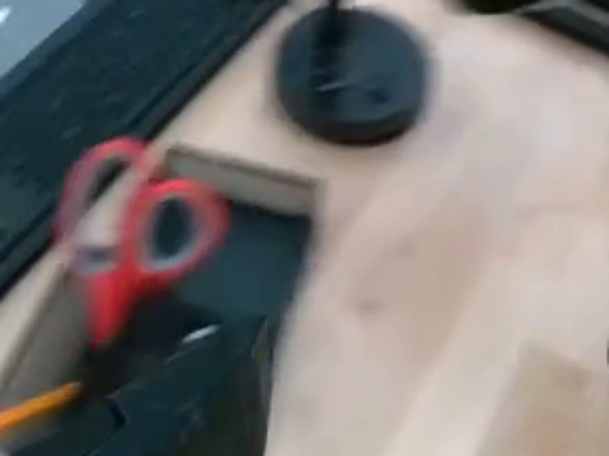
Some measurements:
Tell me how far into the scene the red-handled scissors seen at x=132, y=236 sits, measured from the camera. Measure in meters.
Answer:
0.362m.
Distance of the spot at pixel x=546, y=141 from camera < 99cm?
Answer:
Yes.
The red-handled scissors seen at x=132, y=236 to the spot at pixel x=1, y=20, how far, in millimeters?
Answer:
1592mm.
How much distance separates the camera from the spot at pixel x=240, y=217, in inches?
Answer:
18.8in.
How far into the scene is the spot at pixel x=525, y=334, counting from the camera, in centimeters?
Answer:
43.8cm.
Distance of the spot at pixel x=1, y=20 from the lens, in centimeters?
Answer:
172.6cm.
